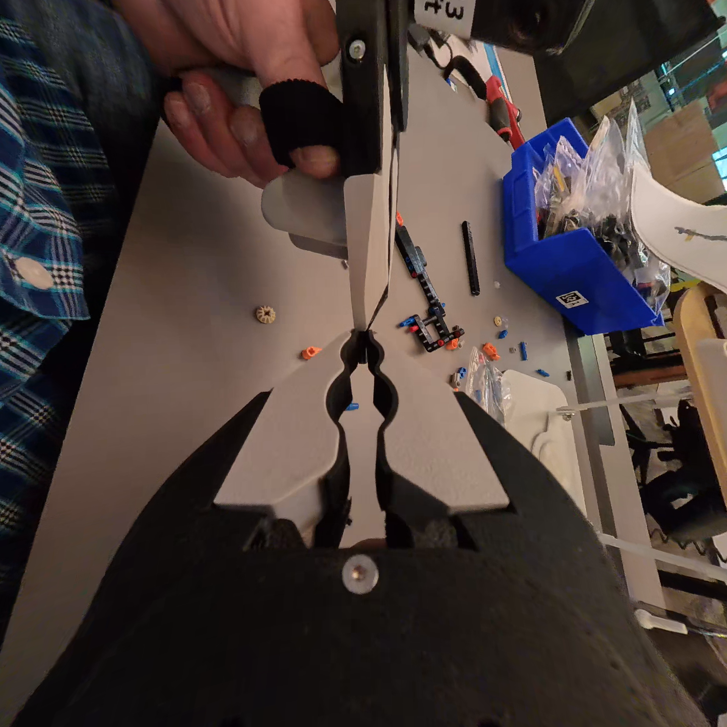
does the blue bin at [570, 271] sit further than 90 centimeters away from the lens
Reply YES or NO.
NO
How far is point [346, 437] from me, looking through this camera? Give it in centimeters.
22.5
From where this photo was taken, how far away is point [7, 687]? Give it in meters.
0.115
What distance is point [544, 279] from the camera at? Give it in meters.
0.446
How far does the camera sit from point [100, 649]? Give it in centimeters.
4.4
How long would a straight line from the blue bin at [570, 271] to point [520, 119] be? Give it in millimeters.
503
